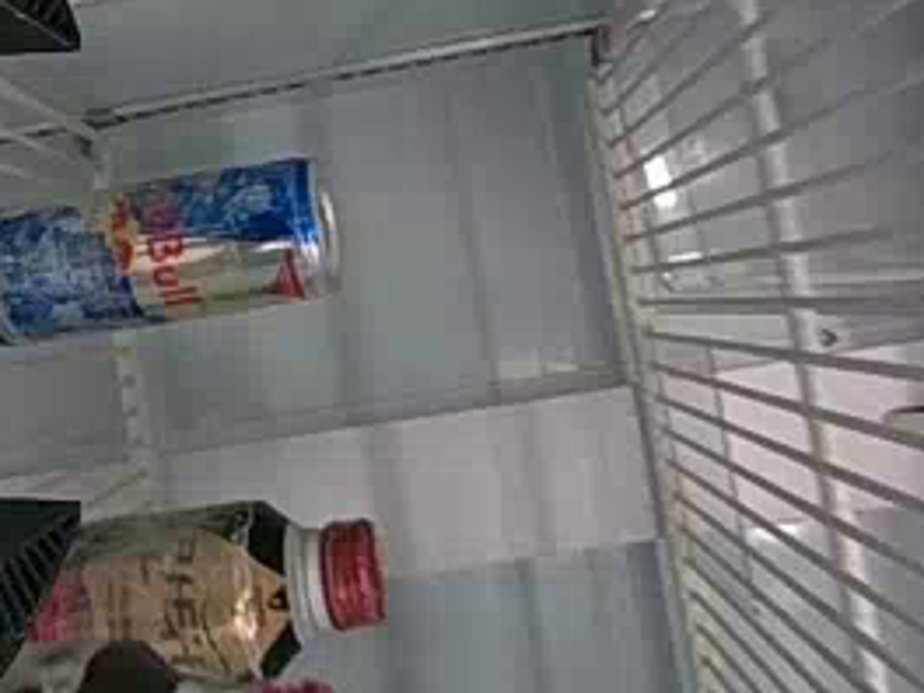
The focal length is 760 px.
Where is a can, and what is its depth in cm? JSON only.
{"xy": [201, 246], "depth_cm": 26.2}
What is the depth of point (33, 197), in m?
0.365
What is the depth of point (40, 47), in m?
0.161
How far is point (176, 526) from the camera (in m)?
0.275
